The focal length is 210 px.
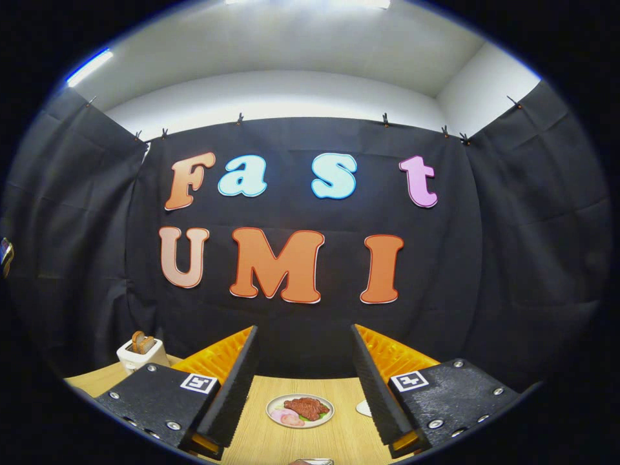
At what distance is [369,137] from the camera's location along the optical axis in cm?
88.3

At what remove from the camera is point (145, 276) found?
0.831 metres

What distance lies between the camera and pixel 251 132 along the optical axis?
92.3 cm

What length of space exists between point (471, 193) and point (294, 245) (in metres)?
0.911

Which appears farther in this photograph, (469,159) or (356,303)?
(469,159)

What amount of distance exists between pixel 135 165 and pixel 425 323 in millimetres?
1797

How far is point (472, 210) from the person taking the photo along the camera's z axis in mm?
804

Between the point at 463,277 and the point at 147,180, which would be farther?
the point at 147,180

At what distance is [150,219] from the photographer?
2.876ft

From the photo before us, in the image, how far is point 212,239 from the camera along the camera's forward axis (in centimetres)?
84.3

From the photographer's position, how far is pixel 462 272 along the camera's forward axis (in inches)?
30.02

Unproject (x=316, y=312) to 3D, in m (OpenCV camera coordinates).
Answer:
(0.028, 0.358, 0.777)

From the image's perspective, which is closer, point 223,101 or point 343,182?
point 343,182

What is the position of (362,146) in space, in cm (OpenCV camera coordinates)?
(24.1, -45.0, 87.6)

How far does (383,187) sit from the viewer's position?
32.99 inches

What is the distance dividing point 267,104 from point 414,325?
4.841ft

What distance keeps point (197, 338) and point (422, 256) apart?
1.111m
